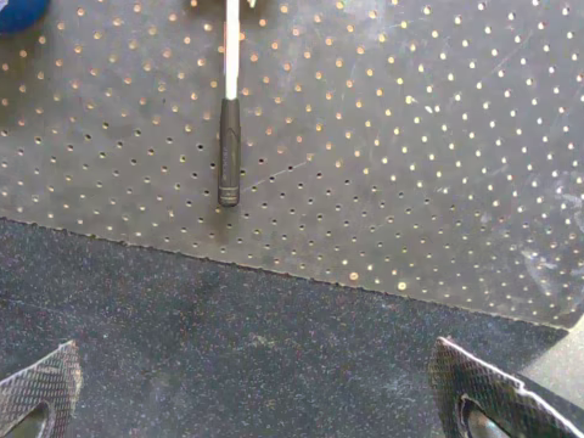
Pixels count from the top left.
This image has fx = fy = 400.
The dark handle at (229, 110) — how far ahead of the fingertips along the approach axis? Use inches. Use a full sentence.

The dark handle at (229, 110) lies ahead of the gripper tips, along the gripper axis, by 9.4 inches.

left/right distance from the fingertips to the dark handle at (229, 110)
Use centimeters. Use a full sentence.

To line the gripper up with the dark handle at (229, 110), it needs to move 2.5 centimeters left.

